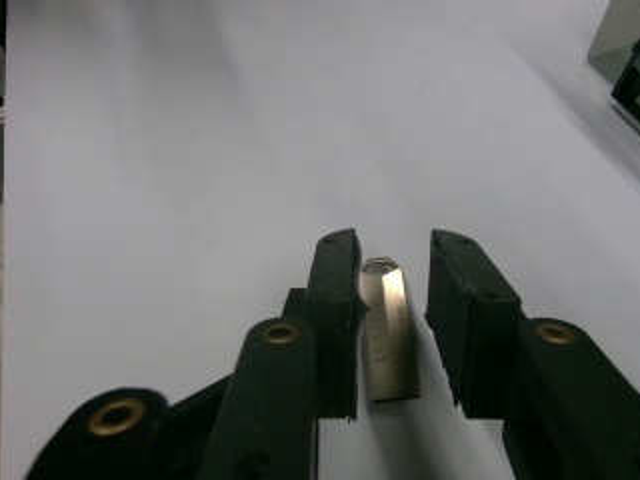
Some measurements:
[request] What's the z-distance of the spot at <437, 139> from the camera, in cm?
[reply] 14.8 centimetres
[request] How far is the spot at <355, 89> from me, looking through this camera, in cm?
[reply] 16.6 centimetres
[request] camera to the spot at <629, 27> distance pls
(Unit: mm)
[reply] 135 millimetres
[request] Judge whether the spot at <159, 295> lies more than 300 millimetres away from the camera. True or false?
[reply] false
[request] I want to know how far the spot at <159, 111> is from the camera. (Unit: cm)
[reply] 17.1 centimetres
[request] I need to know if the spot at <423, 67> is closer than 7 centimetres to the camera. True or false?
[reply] false
